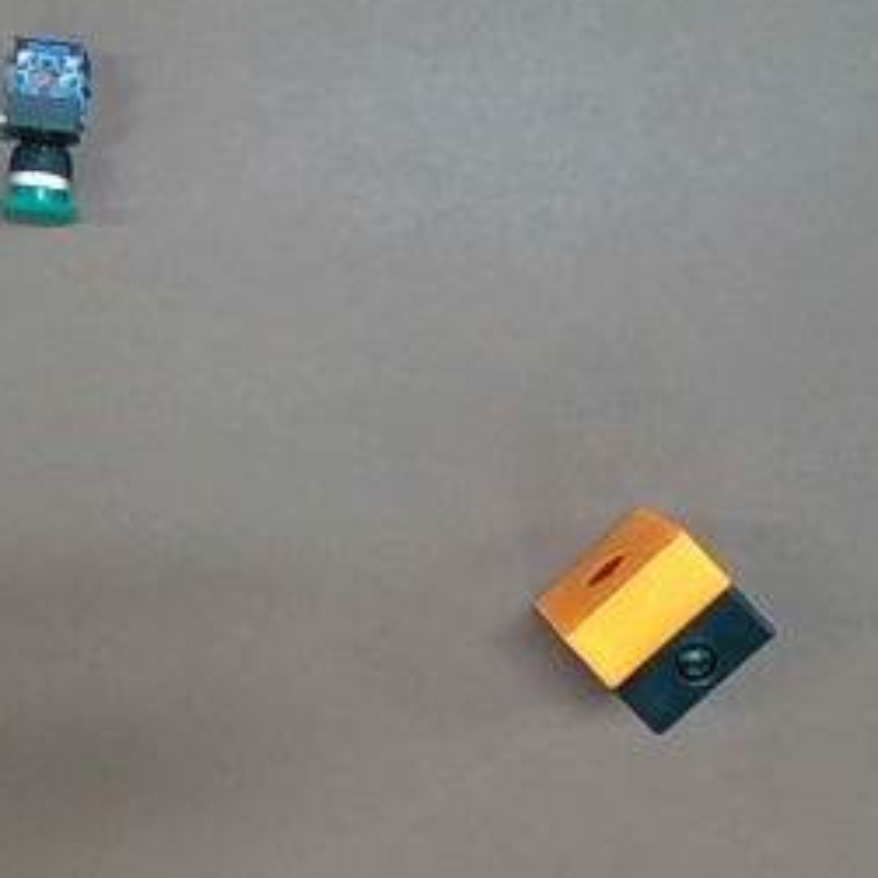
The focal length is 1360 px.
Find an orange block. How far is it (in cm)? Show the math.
Pixel: (648, 578)
Edge pixels: (572, 649), (694, 539)
Size in pixels = sqrt((694 - 572)^2 + (649 - 539)^2) = 164 px
Actual size: about 7.2 cm
Distance from the camera = focal length * actual size / size in pixels = 1360 * 7.2 / 164 = 59.7 cm
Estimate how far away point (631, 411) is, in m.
0.66
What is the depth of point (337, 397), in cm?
66.5
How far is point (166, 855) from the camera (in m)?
0.71
